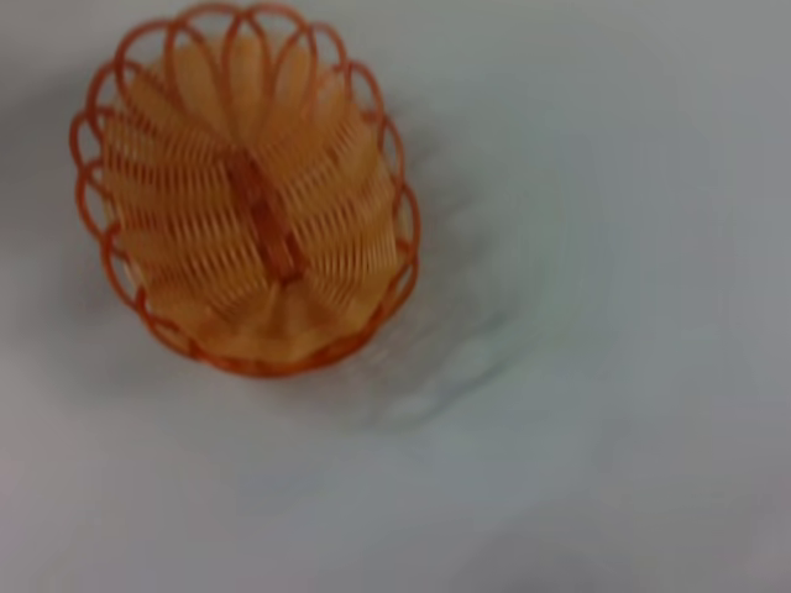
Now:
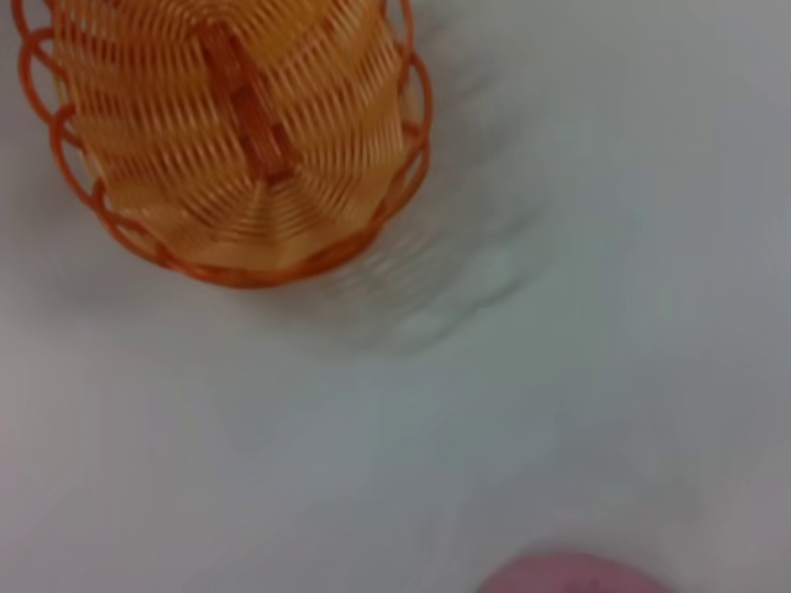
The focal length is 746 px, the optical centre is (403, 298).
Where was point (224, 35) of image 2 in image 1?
[245, 159]
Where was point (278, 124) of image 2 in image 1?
[290, 233]
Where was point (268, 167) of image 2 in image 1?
[281, 271]
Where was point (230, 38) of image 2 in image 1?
[250, 163]
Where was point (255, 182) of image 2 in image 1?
[270, 284]
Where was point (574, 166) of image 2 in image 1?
[543, 270]
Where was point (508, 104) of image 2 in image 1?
[486, 217]
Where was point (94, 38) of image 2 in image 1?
[135, 164]
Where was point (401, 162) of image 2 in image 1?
[395, 270]
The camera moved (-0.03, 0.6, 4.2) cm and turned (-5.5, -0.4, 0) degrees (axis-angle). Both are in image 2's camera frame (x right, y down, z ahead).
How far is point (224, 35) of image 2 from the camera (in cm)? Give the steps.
Same point in image 1: (245, 159)
Lens distortion: small
Corrected for the turn = (245, 159) rotated by (5.5, 0.4, 0) degrees = (247, 84)
Shift in y = 84 - 35 = 49 px
Pixels from centre = 84 - 298 = -214 px
Depth = (focal length * move down - pixels from centre * move ahead) / shift = (746 * 0.6 - (-214) * 4.2) / 49 = (447.6 - (-898.8)) / 49 = 1346.4 / 49 = 27.5 cm
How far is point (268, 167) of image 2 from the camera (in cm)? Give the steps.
Same point in image 1: (281, 271)
Lens distortion: small
Corrected for the turn = (281, 271) rotated by (5.5, 0.4, 0) degrees = (285, 199)
Shift in y = 199 - 167 = 32 px
Pixels from centre = 199 - 298 = -99 px
Depth = (focal length * move down - pixels from centre * move ahead) / shift = (746 * 0.6 - (-99) * 4.2) / 32 = (447.6 - (-415.8)) / 32 = 863.4 / 32 = 27.0 cm
